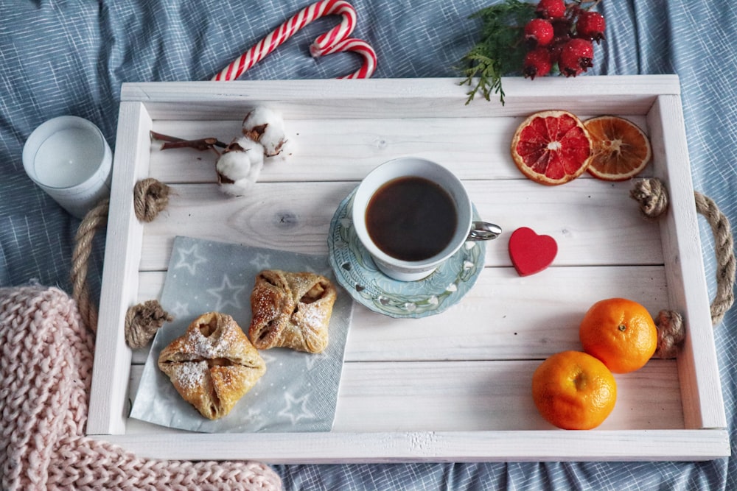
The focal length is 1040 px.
[request] Looking at this photo, what's the depth of the white wooden tray, in cm?
[reply] I'd say 92.1 centimeters.
[request] How far does the camera sit from the coffee cup, in cm?
[reply] It's roughly 88.0 centimeters from the lens.
[request] Which is the more faraway one, pixel (67, 36) or the puff pastry at (212, 364)?
[reply] It's pixel (67, 36).
[request] How far is the saucer at (390, 288) to the white wooden tray at (445, 350), in cm?
[reply] I get 7.4 centimeters.
[request] Depth reading at the star print napkin at (285, 369), in cm?
[reply] Roughly 91.1 centimeters.
[request] Depth estimate for the saucer at (390, 288), please. (Unit: cm)
[reply] It's about 91.4 centimeters away.
[request] So how far away from us is pixel (107, 121) in this picture, in cm?
[reply] 104.6 centimeters.
